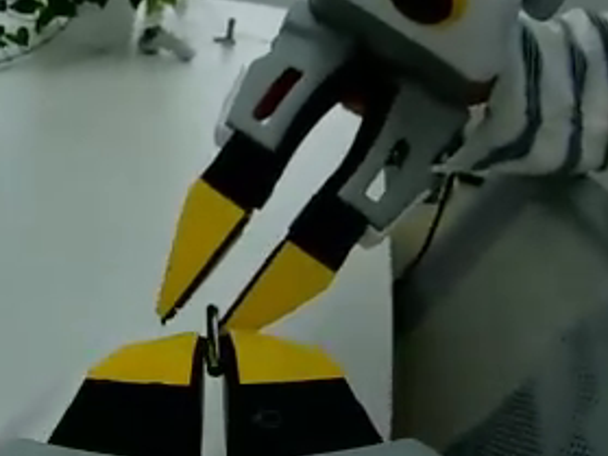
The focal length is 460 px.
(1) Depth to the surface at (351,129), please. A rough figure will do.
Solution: Roughly 70 centimeters
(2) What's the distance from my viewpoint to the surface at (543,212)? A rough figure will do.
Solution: Roughly 31 centimeters
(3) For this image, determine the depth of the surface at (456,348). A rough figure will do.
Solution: Roughly 34 centimeters
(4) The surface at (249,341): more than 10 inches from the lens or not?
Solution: No
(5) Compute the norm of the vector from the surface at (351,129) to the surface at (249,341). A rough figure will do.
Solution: Roughly 62 centimeters
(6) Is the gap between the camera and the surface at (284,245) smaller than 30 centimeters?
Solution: Yes
